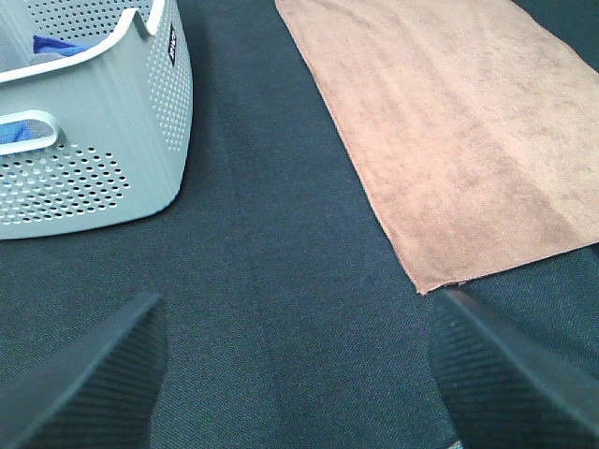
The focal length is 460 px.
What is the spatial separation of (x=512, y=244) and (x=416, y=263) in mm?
87

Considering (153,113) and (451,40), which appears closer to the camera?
(153,113)

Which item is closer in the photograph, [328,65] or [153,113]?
[153,113]

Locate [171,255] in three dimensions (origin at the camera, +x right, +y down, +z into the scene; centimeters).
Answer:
(-11.7, 4.8, 43.0)

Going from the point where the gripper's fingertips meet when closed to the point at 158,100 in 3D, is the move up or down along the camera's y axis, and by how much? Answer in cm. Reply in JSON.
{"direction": "up", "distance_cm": 12.3}

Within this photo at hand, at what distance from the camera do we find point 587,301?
372 mm

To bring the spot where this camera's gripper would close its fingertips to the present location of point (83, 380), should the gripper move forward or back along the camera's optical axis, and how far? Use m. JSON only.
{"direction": "back", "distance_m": 0.043}

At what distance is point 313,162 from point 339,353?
210 mm

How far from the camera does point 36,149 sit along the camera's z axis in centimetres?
36.1

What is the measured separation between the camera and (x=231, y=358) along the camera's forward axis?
361mm

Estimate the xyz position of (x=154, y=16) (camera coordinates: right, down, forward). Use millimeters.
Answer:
(-125, -164, 407)

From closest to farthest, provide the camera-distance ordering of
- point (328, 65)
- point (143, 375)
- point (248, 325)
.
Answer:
point (143, 375)
point (248, 325)
point (328, 65)

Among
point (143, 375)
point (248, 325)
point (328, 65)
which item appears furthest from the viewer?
point (328, 65)

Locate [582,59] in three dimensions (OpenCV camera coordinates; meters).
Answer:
(0.349, -0.177, 0.571)

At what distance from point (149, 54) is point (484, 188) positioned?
33.3 centimetres

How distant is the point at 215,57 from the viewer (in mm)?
628

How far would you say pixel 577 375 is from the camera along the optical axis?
0.261ft

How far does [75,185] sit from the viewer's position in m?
0.40

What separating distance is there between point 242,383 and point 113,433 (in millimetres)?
275

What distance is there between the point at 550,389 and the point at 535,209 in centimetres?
40.5

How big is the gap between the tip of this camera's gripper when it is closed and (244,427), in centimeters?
24.5

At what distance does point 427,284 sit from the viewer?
0.39 m

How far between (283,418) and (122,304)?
0.17 metres

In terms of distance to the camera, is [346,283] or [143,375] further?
[346,283]

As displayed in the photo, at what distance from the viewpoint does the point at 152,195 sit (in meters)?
0.44

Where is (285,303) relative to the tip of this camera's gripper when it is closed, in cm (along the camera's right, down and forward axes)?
(-1.0, 5.2, 26.8)

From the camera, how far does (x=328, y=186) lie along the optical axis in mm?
470
